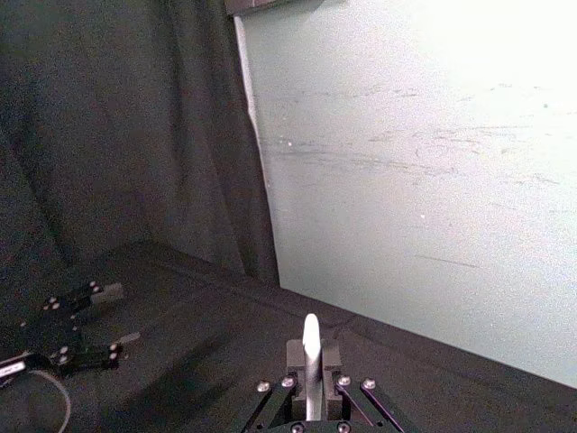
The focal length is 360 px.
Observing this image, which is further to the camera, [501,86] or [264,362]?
[501,86]

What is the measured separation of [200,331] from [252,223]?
1.547 feet

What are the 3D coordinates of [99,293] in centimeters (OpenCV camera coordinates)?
(-21.8, 8.9, 40.8)

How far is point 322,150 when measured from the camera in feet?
2.700

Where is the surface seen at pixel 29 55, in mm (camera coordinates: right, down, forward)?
(-478, -299, 650)

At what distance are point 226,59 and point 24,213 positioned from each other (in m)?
0.541

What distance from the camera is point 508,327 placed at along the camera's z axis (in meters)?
0.704

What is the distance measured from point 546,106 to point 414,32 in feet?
0.810

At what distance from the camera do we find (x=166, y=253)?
79.1cm

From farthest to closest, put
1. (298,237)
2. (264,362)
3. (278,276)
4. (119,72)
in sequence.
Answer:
(278,276)
(298,237)
(119,72)
(264,362)

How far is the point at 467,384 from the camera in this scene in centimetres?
38.0

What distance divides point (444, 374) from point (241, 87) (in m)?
0.734

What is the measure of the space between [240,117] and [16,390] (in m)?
0.668

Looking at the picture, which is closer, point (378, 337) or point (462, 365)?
point (462, 365)

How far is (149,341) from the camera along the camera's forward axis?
1.683ft

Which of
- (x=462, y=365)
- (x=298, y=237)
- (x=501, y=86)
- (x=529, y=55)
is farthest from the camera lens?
(x=298, y=237)

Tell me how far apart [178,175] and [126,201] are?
13.6cm

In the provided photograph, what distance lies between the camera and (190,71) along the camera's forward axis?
0.819 m

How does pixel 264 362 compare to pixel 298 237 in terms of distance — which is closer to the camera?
pixel 264 362

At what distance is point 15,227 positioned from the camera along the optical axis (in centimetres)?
69.7

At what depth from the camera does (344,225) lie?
858mm

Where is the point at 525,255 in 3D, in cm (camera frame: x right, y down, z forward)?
(43.0, 7.0, 63.8)

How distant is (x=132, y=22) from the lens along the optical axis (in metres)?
0.732
